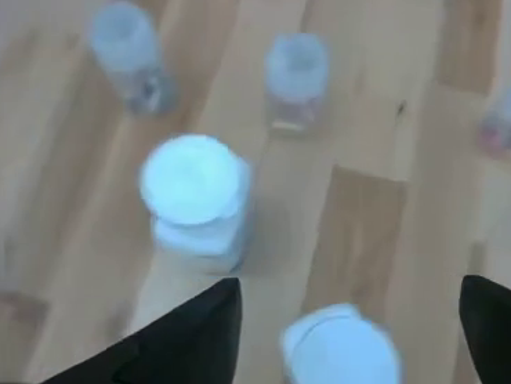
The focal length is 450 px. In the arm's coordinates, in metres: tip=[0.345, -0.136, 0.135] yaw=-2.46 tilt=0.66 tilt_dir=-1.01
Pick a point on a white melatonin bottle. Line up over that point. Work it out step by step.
White melatonin bottle: pixel (340, 369)
Where the gripper would land: (322, 319)
Gap right in the image ≈ 0.006 m
Gap up in the image ≈ -0.018 m
Image right, in the arm's axes = (cos(yaw), sin(yaw)) = (cos(-2.46), sin(-2.46)) = (-0.777, -0.630)
Image up, in the arm's axes = (-sin(yaw), cos(yaw)) = (0.630, -0.777)
Move = gap right · image right + gap up · image up = 0.006 · (-0.777, -0.630) + (-0.018) · (0.630, -0.777) = (-0.016, 0.010) m
Target = tip + move = (0.345, -0.136) + (-0.016, 0.010) = (0.329, -0.126) m
Distance to move = √((-0.016)² + 0.010²) = 0.019 m
Lined up to begin with (within 0.02 m)? 0.019 < 0.02, so yes
